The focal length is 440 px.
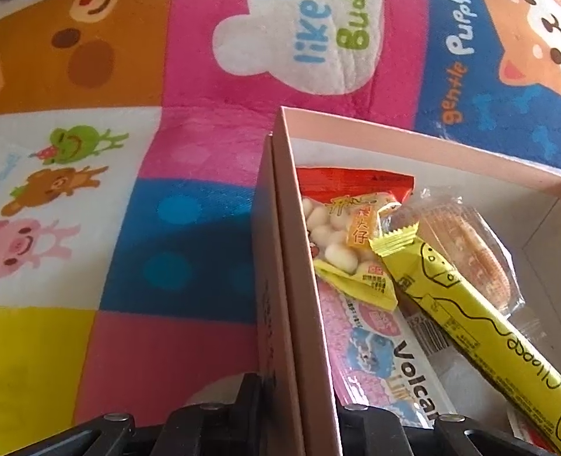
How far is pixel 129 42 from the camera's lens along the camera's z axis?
0.293 meters

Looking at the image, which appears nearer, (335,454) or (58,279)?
(335,454)

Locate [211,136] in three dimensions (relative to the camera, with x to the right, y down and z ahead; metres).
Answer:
(-0.046, -0.062, 0.291)

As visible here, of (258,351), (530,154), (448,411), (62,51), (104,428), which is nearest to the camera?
(104,428)

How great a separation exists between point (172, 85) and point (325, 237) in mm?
193

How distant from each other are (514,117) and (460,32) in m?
0.088

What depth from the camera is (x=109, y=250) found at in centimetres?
20.3

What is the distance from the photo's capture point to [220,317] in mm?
185

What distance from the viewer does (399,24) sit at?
31.3cm

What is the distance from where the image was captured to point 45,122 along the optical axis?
0.952 ft

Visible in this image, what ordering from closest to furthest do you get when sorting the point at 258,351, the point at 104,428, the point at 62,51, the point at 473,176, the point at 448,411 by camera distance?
the point at 104,428 → the point at 448,411 → the point at 258,351 → the point at 473,176 → the point at 62,51

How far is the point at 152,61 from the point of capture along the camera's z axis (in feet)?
0.983

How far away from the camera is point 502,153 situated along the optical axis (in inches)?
13.91

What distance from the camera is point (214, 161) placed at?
0.880 feet

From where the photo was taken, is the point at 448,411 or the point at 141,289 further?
the point at 141,289

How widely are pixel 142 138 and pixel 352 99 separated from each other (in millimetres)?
158

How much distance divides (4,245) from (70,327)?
7.8 centimetres

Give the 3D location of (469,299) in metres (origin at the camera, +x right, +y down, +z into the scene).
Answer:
(0.073, 0.026, 0.159)

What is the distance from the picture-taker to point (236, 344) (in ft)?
0.576

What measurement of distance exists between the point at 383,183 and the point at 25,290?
0.174 m

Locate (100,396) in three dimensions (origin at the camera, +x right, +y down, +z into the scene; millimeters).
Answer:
(-68, 62, 147)

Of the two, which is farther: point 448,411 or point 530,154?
point 530,154

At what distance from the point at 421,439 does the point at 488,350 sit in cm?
8.6
